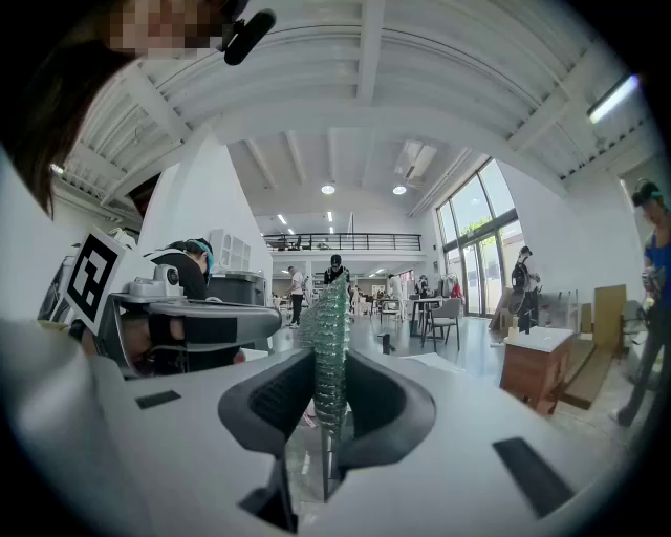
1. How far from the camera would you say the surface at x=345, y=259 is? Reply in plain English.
Roughly 6.44 m.
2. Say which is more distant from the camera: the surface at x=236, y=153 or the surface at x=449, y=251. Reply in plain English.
The surface at x=449, y=251, I'd say.
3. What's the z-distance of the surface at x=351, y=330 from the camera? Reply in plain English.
Looks like 3.49 m.
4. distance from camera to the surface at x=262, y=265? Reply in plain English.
Maybe 4.00 m.
